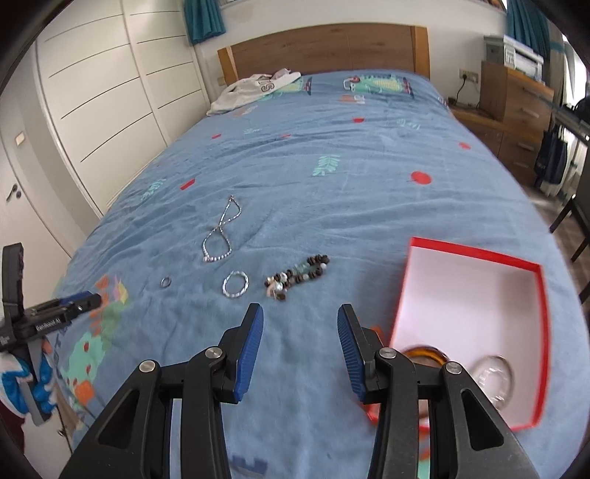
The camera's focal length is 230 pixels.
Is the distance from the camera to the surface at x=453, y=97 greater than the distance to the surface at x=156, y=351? yes
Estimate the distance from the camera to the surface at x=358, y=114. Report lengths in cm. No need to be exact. From where the picture was taken, the surface at x=358, y=114 is about 69 cm away.
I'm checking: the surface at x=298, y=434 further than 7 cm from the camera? yes
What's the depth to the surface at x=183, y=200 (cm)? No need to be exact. The surface at x=183, y=200 has a depth from the camera of 46 cm.
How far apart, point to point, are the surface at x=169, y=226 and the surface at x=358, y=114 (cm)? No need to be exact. The vector from the surface at x=169, y=226 to the surface at x=358, y=114 has a length of 70 cm.
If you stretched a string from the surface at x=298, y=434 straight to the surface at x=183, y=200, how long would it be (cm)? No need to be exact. Taking depth into account, the surface at x=298, y=434 and the surface at x=183, y=200 are 50 cm apart.
